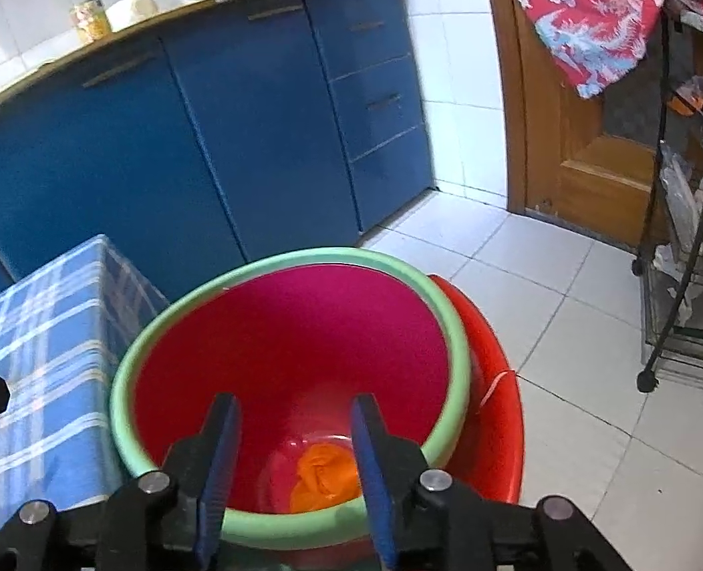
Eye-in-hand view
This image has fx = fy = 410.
Comparing the orange scrap near x=325, y=474 with the surface at x=511, y=143, the nearer to the camera is the orange scrap near x=325, y=474.
The scene depth at the surface at x=14, y=540 is 4.4cm.
From the lens, the surface at x=565, y=242 is about 111.3cm away.
The scene depth at the surface at x=579, y=127 is 93.6cm.
